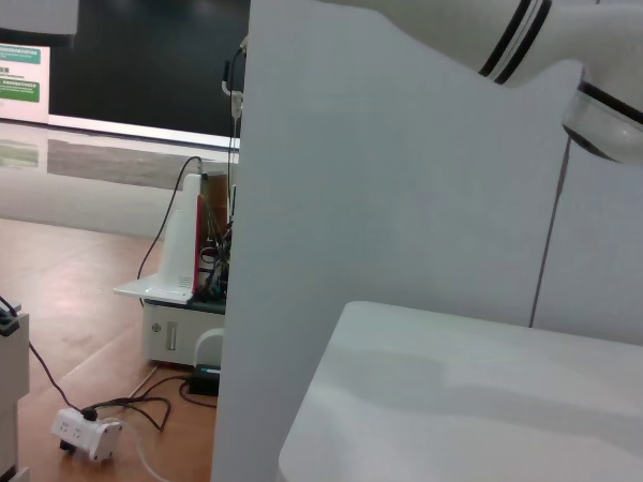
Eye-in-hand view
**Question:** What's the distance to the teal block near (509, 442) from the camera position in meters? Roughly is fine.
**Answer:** I'd need a view that shows the teal block, and this one doesn't.

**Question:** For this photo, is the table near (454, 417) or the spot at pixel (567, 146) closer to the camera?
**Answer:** the table near (454, 417)

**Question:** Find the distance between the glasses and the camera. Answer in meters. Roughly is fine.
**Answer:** I can't find the glasses in this picture.

